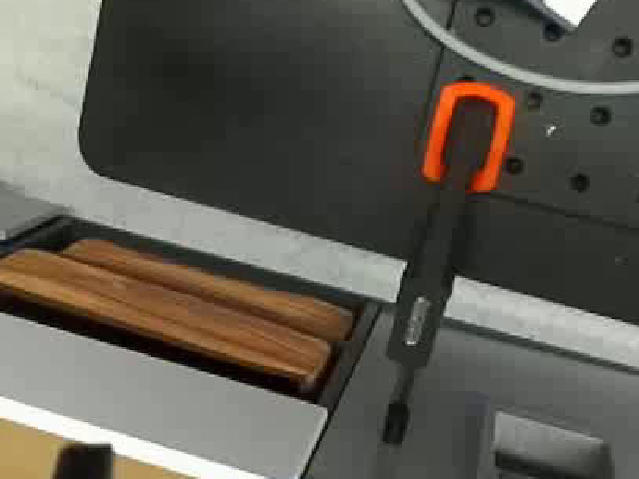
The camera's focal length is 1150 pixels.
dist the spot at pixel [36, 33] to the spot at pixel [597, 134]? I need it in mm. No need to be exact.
Around 843mm.
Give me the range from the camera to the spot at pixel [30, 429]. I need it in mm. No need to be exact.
The depth is 807mm.
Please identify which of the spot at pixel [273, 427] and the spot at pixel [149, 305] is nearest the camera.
The spot at pixel [273, 427].
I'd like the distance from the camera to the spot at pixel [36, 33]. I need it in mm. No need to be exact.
The camera is 1210mm from the spot at pixel [36, 33].
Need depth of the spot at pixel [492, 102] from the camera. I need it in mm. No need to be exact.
Maybe 488mm.
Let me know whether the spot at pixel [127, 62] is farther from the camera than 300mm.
Yep
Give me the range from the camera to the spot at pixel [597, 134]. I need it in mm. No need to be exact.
About 494mm.
